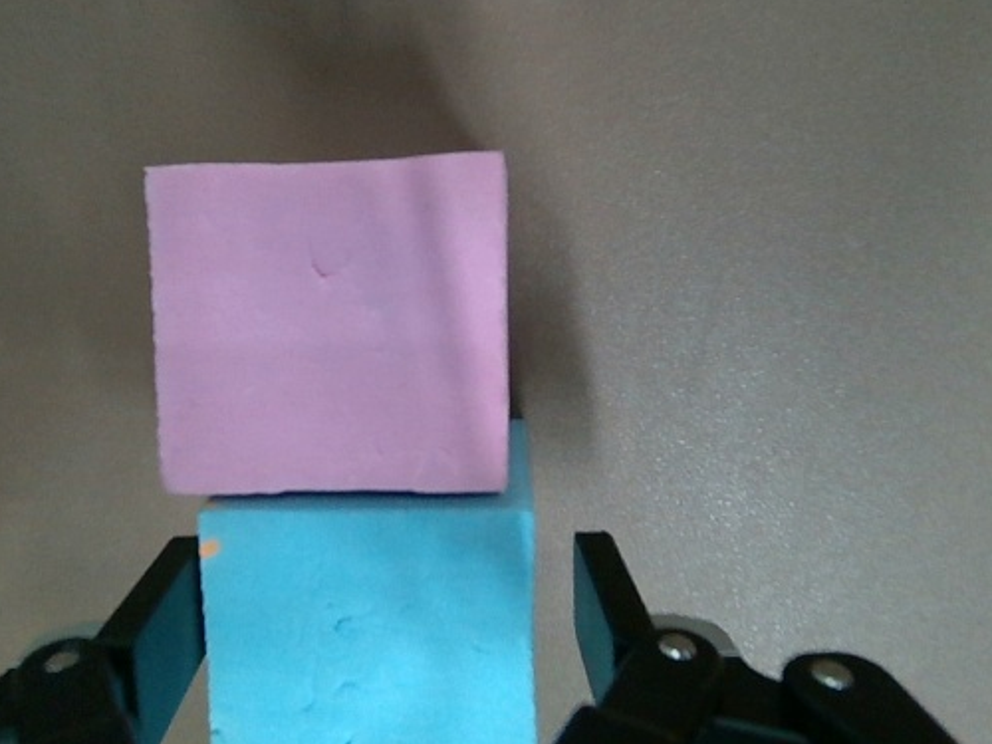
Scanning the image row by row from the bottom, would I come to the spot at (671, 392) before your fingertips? No.
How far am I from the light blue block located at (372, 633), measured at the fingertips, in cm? 3.1 cm away.
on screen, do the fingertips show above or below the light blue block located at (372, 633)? The fingertips appear above the light blue block located at (372, 633) in the picture.
